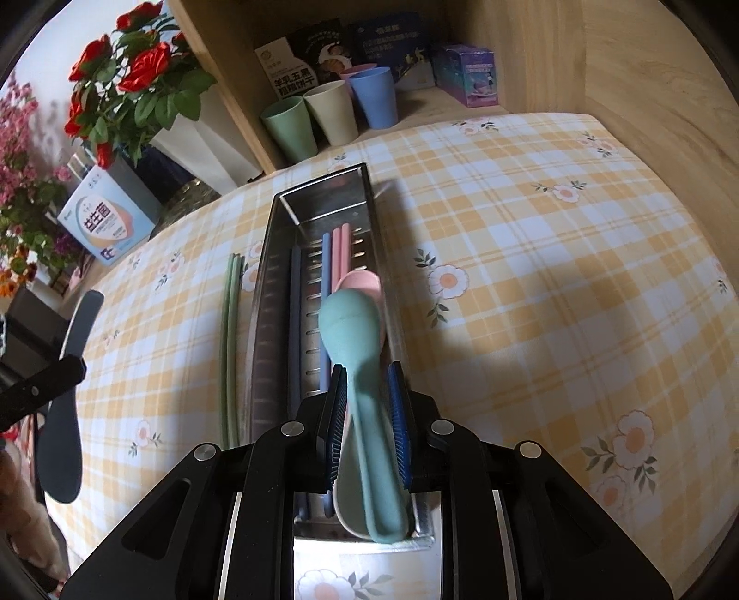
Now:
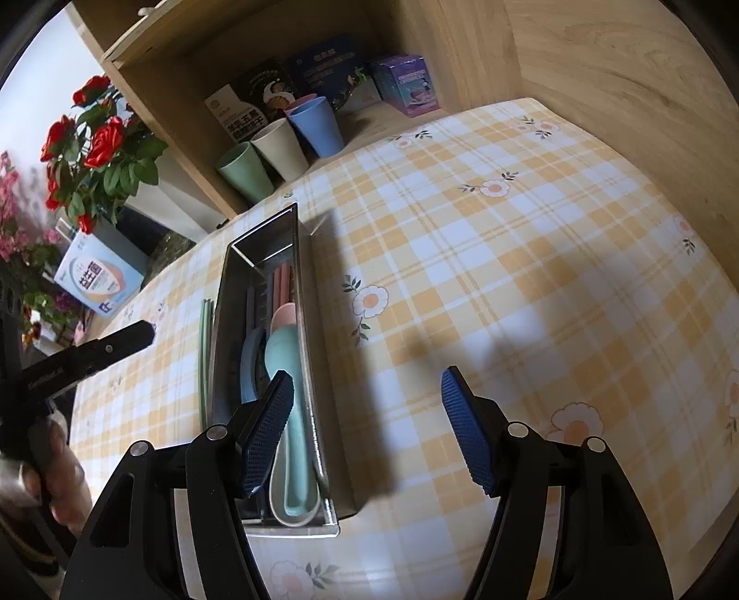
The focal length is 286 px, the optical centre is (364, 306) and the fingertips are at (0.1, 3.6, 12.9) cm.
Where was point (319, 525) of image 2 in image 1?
[409, 538]
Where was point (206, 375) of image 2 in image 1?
[231, 341]
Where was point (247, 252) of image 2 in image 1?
[294, 208]
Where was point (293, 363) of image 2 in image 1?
[369, 342]
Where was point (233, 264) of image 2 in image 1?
[279, 217]
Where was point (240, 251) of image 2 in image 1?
[288, 205]
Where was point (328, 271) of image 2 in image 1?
[396, 242]
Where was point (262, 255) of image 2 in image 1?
[309, 214]
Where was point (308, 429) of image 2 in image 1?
[386, 422]
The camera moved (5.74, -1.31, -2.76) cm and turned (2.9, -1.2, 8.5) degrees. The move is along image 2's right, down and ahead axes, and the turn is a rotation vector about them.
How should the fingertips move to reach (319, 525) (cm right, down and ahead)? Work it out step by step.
Match in image 1: (409, 538)
Lens distortion: too large to triangulate
Estimated depth ≈ 11.1 cm
Right of the camera ≈ -2.3 cm
Down from the camera ≈ 11.0 cm
Offset = (right, down, depth) - fingertips = (-2.3, 11.0, 11.1) - (0.1, 3.6, 12.9) = (-2.4, 7.4, -1.8) cm
If I closed now, would that point be between the fingertips? no
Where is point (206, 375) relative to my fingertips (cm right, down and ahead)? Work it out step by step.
Match in image 1: (231, 341)
Lens distortion: too large to triangulate
Estimated depth ≈ 25.4 cm
Right of the camera ≈ -16.2 cm
Down from the camera ≈ 7.0 cm
Offset = (right, down, depth) - fingertips = (-16.2, 7.0, 25.4) - (0.1, 3.6, 12.9) = (-16.3, 3.4, 12.5) cm
If I closed now, would that point be between the fingertips? no
